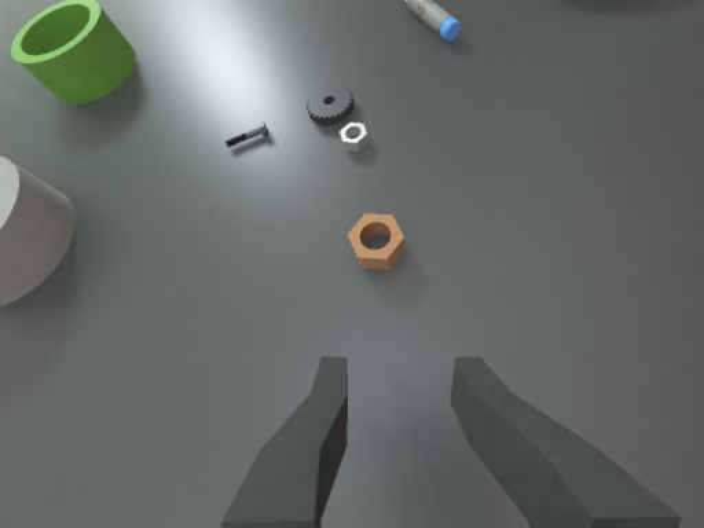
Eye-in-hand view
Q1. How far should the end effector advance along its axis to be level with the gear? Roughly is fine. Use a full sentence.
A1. In the gripper's forward direction, the gap from the tips to the gear measures 21cm.

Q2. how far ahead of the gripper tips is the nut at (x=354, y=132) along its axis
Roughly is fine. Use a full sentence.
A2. The axial distance from the jaws to the nut at (x=354, y=132) is 19cm.

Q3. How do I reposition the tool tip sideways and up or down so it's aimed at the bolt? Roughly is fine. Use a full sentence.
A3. Relative to where the gripper currently aims, the bolt lies 10cm to the left and 10cm up.

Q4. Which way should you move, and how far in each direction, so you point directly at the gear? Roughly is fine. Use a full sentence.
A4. Along its own axes, the gripper should go toward the gear by 3cm to the left and 12cm up.

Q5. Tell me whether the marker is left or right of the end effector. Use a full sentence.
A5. Relative to the end effector, the marker falls on the right.

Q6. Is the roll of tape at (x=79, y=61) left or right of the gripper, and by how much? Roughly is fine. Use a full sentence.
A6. The side-to-side move that centers the gripper on the roll of tape at (x=79, y=61) is 27cm to the left.

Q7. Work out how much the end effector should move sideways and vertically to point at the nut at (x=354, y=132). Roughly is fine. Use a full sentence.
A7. The planar move that aligns the end effector with the nut at (x=354, y=132) is 1cm to the left and 10cm up.

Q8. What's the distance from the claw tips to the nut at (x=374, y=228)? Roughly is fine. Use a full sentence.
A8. The gap from the gripper tips to the nut at (x=374, y=228) is around 13cm.

